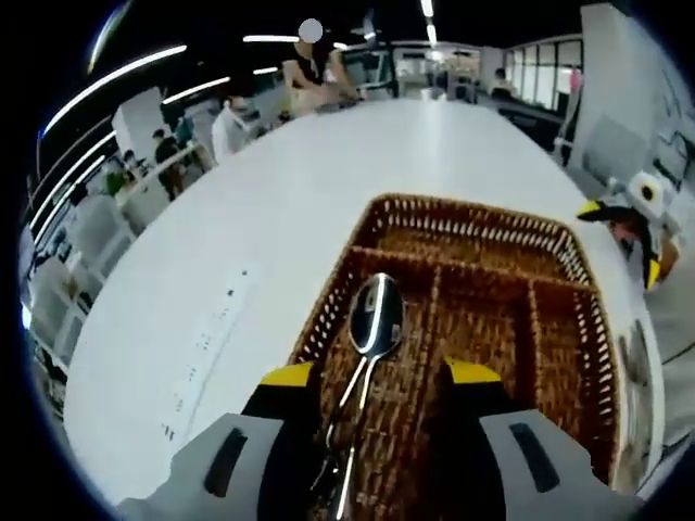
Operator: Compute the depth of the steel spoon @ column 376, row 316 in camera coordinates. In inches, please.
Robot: 6.5 in
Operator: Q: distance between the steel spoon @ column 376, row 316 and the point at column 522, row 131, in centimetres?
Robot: 299.6 cm
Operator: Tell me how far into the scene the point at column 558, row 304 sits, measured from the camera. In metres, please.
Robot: 0.165 m
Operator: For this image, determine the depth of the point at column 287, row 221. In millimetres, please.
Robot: 334 mm
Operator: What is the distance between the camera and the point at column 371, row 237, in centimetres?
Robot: 25.5 cm
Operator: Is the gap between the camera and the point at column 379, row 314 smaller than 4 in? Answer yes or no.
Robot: no
